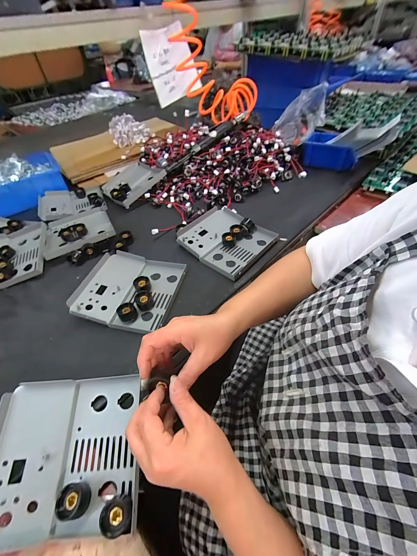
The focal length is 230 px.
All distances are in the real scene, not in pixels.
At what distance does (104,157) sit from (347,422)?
1.082 meters

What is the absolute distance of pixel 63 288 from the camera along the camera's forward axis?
48.4cm

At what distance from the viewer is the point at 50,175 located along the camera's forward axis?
71.7 centimetres

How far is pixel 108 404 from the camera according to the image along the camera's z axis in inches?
12.26

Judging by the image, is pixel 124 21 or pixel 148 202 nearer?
pixel 148 202

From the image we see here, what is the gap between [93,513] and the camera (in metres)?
0.258

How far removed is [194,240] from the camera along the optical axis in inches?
20.36

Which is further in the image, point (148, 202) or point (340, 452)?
point (148, 202)

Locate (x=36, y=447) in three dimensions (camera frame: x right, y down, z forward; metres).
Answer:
(-0.209, 0.206, 0.282)

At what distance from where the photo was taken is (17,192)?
0.693 m

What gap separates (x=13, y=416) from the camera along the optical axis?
0.960 ft

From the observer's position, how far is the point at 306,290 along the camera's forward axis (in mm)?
342

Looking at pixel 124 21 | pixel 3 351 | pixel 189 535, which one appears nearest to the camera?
pixel 189 535

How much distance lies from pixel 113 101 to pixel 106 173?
139.8 cm

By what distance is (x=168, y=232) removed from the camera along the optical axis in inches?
22.36

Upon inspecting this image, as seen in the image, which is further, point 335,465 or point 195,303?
point 195,303

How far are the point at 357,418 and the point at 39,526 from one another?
343 mm

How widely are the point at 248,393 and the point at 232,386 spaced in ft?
0.119

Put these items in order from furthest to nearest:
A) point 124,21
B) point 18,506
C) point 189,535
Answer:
point 124,21
point 189,535
point 18,506

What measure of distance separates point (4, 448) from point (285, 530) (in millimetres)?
319

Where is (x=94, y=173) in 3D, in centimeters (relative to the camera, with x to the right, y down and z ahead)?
(-40.1, -36.8, 81.7)

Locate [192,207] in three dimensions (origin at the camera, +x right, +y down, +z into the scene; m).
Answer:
(-0.041, -0.181, 0.600)

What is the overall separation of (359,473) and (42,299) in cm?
54.2
